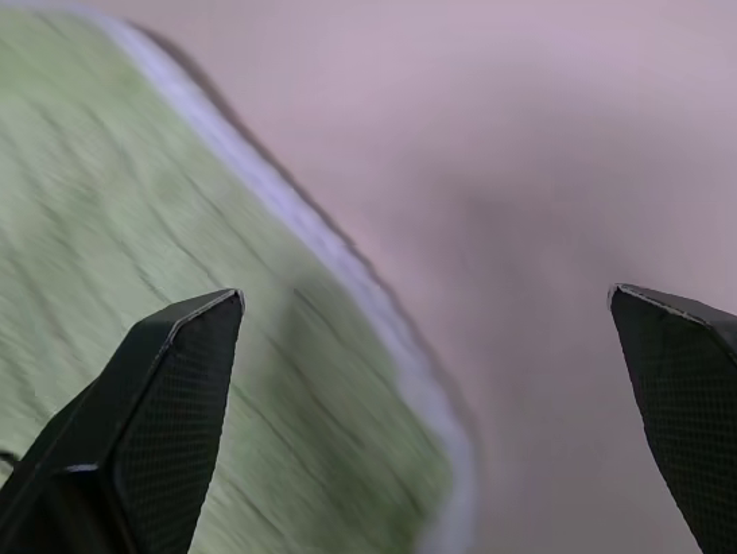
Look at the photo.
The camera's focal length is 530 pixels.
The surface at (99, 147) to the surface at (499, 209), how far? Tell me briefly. Around 0.110m.
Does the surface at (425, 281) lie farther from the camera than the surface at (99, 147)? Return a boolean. False
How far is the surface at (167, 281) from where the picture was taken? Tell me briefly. Approximately 0.128m.
